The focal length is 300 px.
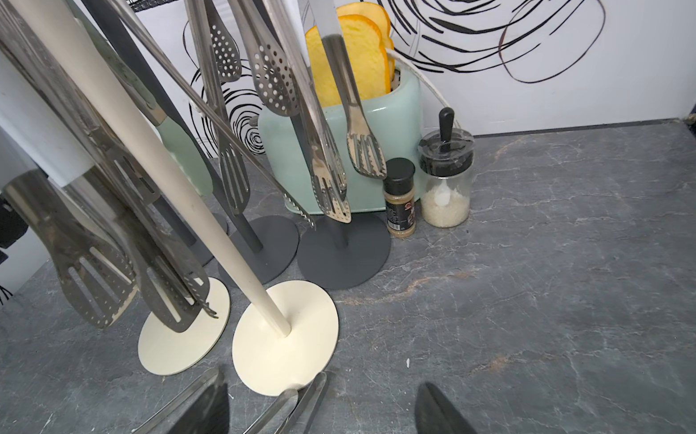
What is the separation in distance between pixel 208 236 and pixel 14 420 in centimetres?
43.1

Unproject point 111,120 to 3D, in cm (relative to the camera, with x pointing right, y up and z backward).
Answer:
(-13.9, 5.3, -16.5)

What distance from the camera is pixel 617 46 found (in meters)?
0.459

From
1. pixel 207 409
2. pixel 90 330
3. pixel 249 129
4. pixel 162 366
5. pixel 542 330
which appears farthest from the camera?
pixel 249 129

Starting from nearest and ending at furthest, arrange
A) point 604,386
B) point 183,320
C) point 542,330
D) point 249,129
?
1. point 183,320
2. point 604,386
3. point 542,330
4. point 249,129

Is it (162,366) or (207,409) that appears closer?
(207,409)

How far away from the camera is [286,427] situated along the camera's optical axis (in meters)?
0.295

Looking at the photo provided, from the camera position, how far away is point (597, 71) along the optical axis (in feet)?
1.584

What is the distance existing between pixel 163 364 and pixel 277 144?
31.4cm

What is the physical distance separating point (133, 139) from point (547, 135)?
56.5cm

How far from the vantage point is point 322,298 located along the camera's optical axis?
38.7 cm

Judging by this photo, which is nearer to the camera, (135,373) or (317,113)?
(317,113)

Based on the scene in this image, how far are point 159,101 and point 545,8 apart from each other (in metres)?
0.512

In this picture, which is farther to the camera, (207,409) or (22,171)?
(22,171)

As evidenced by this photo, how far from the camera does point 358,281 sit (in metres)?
0.395

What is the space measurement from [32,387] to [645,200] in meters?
0.849

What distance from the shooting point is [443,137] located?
1.201 feet

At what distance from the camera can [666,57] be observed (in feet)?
1.497

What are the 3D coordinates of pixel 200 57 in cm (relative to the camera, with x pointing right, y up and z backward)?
(-10.0, 10.0, -19.7)

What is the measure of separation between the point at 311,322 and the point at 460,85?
0.439 metres

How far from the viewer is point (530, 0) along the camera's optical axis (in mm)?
445

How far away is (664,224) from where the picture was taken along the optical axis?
1.214 feet

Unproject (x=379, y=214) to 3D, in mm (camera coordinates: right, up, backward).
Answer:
(46, 3, -465)
